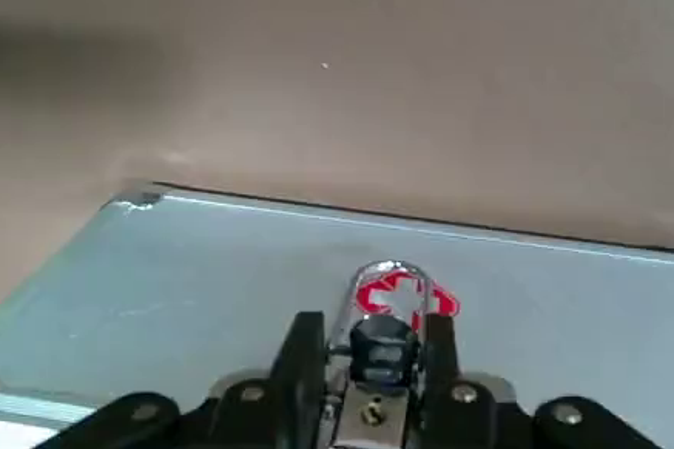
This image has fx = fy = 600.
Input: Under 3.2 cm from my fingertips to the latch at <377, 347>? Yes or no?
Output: Yes
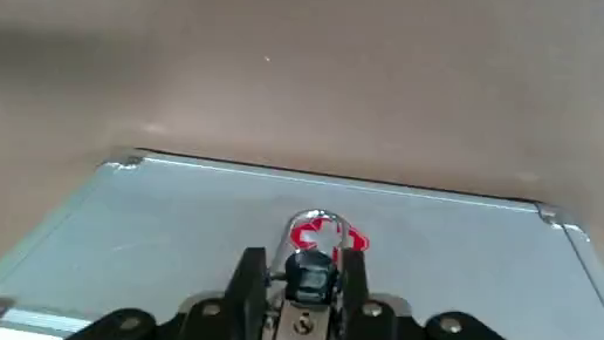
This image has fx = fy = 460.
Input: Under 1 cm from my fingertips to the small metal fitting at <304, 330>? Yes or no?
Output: No
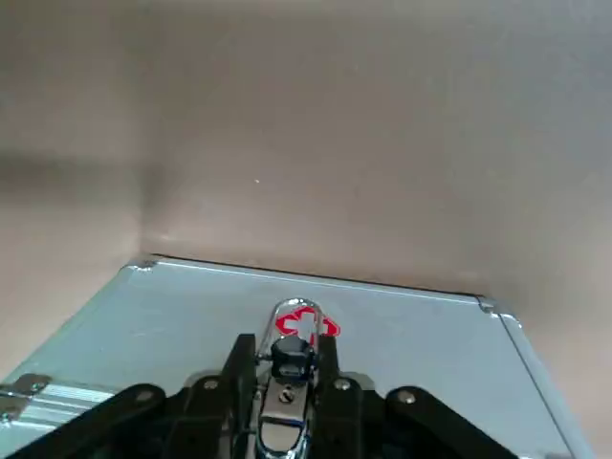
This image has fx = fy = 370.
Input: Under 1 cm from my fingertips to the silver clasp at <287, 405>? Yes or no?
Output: No
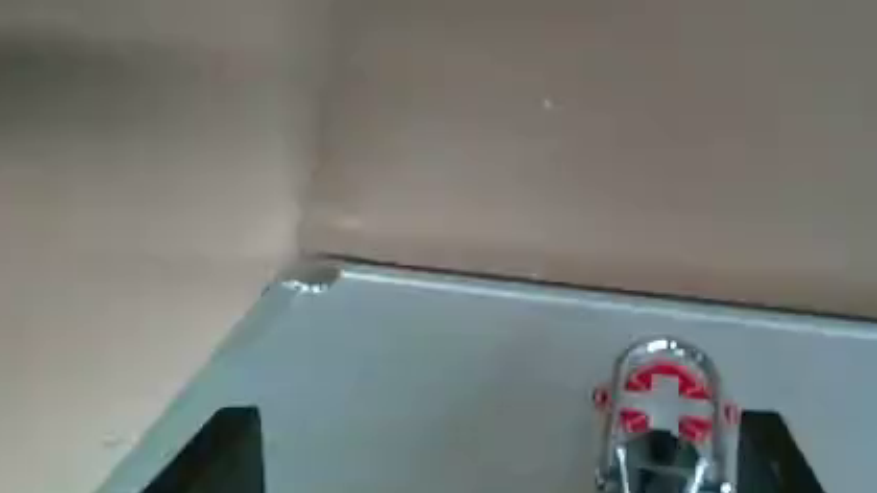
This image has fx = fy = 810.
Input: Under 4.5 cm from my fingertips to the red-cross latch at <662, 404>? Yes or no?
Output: No
